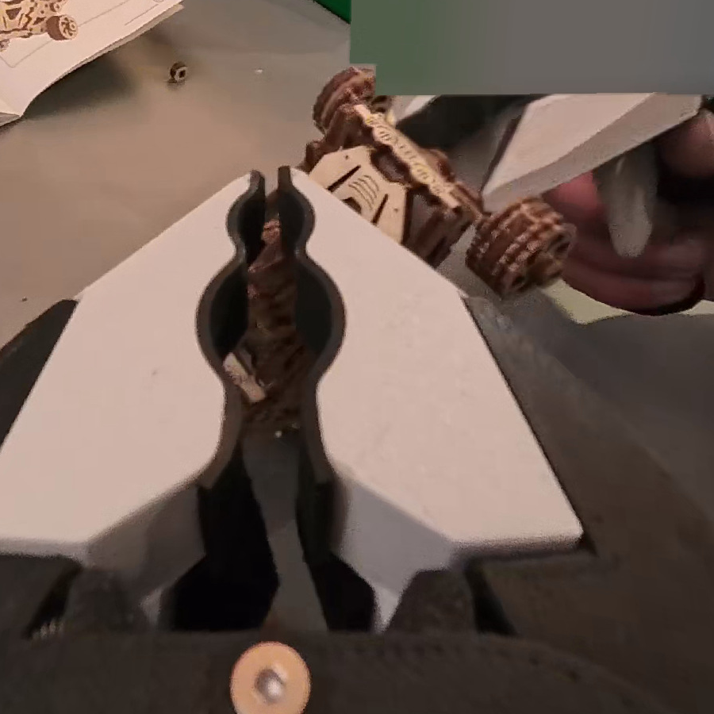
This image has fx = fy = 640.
What's the z-distance of pixel column 61, row 47 from the camera? A rough figure will do. Say it as you would aloud.
Twenty-two centimetres
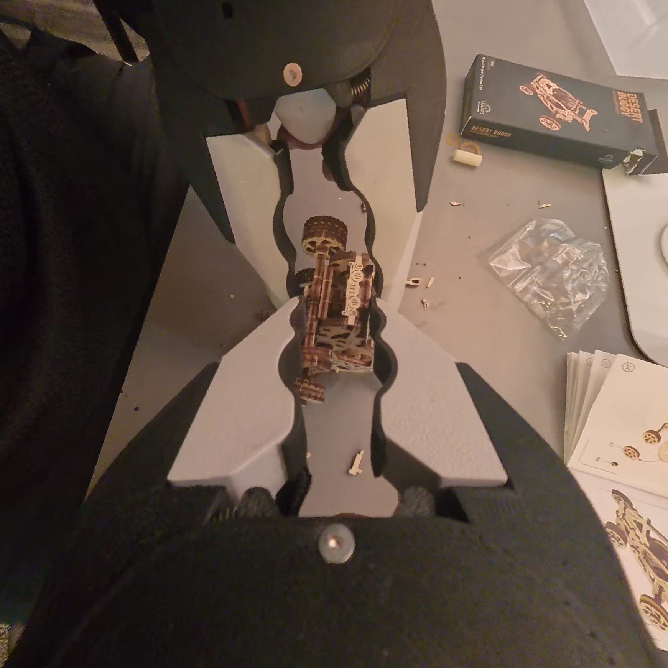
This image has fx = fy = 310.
What's the z-distance of pixel column 74, row 174 from the camera? A rough figure will do. Say it as you would aloud.
Nineteen centimetres
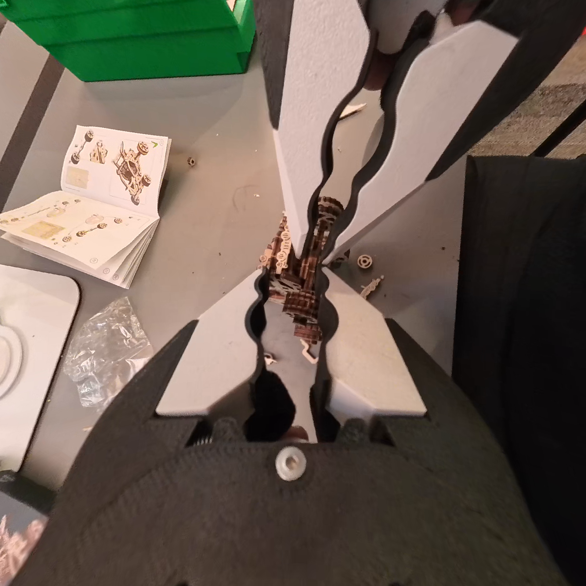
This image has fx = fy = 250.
What's the z-distance of pixel column 579, row 177 from the camera? A rough figure will do. Say it as you would aloud.
Twenty-two centimetres
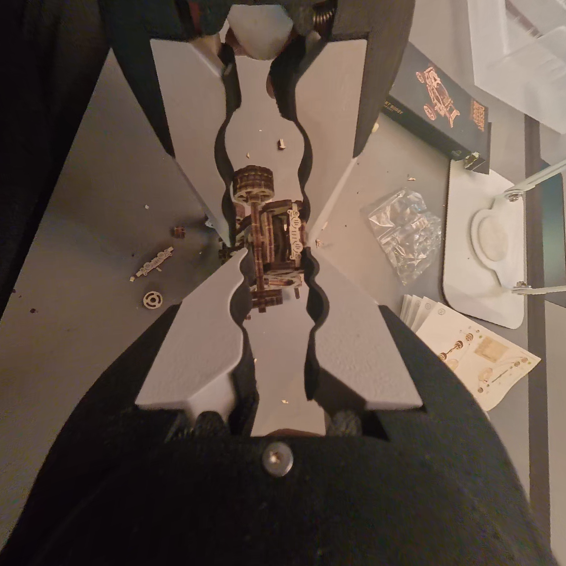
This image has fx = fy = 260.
What's the z-distance of pixel column 488, row 38 from the camera? A rough figure will do. Say it as you would aloud.
Thirty-eight centimetres
